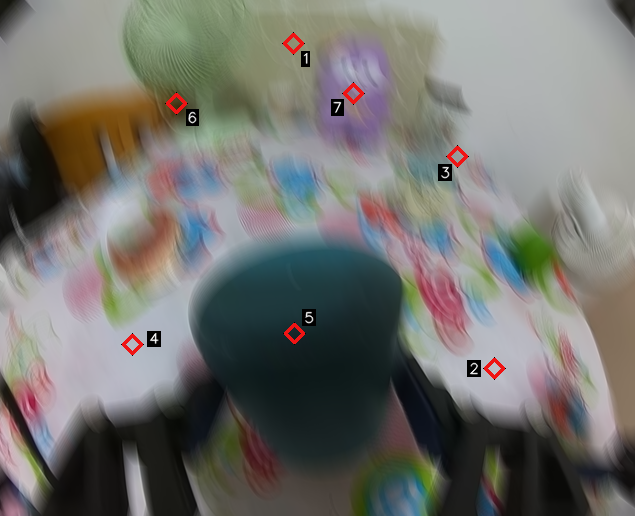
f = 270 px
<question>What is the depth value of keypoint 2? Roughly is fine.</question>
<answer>around 172 millimetres</answer>
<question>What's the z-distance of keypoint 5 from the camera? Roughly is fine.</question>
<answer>around 60 millimetres</answer>
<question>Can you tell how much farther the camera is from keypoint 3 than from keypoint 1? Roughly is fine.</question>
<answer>around 82 millimetres</answer>
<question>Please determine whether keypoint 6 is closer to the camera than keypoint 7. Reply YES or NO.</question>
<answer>NO</answer>
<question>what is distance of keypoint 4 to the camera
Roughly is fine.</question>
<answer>around 164 millimetres</answer>
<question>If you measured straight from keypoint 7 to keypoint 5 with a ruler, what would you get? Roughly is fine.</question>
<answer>around 493 millimetres</answer>
